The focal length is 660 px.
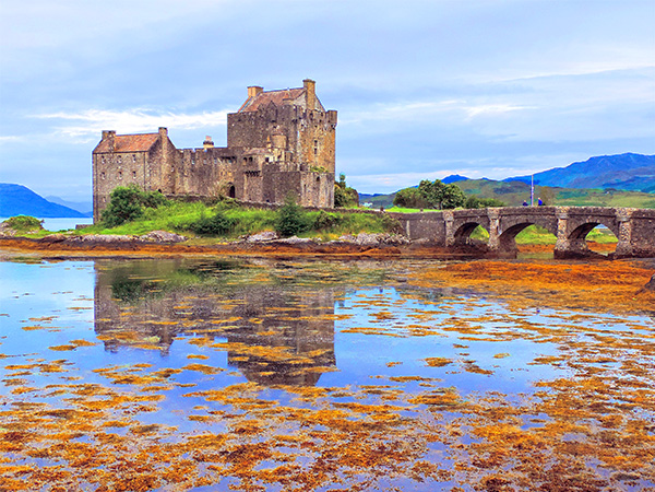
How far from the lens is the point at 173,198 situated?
7000 cm

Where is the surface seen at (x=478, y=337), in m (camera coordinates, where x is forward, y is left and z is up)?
(18.86, -4.34, -2.61)

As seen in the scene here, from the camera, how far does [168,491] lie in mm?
8531

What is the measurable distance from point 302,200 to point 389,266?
68.9 ft

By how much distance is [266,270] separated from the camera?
133ft

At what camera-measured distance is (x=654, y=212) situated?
45781 mm

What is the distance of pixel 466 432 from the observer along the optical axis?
10.7 meters

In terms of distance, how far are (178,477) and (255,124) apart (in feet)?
217

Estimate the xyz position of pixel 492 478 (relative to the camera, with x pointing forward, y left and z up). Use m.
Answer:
(8.90, -2.24, -3.14)

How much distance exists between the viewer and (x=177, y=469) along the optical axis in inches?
360

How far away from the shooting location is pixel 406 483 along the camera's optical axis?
876cm

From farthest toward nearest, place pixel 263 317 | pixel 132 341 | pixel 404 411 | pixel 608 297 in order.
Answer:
pixel 608 297 > pixel 263 317 > pixel 132 341 > pixel 404 411

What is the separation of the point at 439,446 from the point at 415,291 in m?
20.4

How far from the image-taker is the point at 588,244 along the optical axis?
2795 inches

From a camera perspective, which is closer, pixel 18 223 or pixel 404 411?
pixel 404 411

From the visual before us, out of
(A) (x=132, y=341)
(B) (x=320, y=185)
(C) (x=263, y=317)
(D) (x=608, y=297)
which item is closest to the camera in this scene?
(A) (x=132, y=341)

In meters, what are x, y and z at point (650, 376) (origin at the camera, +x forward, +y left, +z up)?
(14.11, -6.92, -2.80)

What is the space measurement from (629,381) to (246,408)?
797 cm

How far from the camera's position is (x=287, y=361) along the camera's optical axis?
1567cm

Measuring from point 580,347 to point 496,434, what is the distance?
7.74 metres

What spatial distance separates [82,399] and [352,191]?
67711 mm

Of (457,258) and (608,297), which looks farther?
(457,258)

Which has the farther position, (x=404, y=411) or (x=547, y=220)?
(x=547, y=220)
